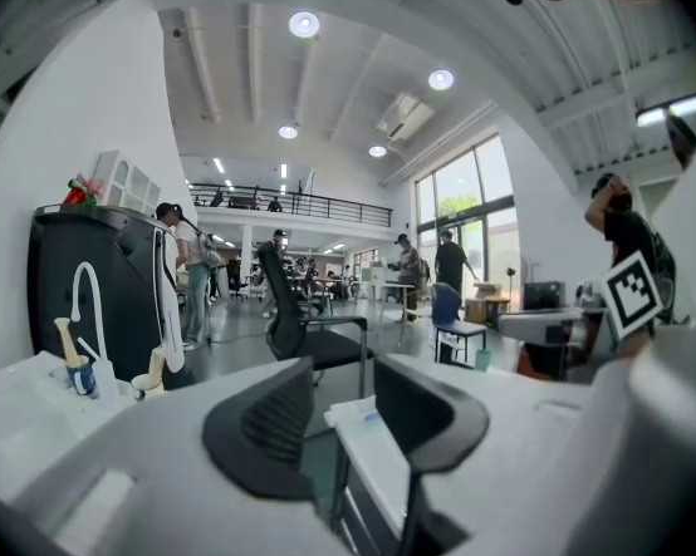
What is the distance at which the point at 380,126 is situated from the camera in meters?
4.100

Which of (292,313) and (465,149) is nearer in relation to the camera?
(292,313)

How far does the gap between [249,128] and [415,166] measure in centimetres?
522.6

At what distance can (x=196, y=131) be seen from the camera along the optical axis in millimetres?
3726

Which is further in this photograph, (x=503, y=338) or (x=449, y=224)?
(x=449, y=224)

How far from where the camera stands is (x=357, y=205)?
19.772 ft

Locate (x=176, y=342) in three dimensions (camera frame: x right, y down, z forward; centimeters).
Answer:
(-91.8, 36.6, 78.5)

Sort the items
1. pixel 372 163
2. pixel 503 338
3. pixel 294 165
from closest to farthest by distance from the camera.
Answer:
pixel 503 338 < pixel 294 165 < pixel 372 163

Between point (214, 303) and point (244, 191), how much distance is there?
12.517 ft

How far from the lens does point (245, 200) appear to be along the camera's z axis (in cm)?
501.0

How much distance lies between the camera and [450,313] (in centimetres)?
174.5

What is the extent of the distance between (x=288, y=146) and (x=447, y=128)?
4594 millimetres

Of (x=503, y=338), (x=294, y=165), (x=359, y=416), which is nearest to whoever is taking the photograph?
(x=359, y=416)

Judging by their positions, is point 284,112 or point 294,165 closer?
point 284,112

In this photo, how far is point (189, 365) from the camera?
90.5cm

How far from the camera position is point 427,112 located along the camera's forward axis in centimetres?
349.0

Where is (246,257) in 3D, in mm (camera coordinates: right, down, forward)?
(-2688, -515, 4636)

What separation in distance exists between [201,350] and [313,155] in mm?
6047

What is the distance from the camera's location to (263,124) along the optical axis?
4.453 metres

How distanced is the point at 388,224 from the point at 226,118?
634.3cm

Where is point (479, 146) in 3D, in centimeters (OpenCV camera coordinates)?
(339.0, -326.6, 366.0)

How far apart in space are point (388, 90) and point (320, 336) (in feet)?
18.598

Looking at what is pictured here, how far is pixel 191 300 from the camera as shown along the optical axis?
1476 mm
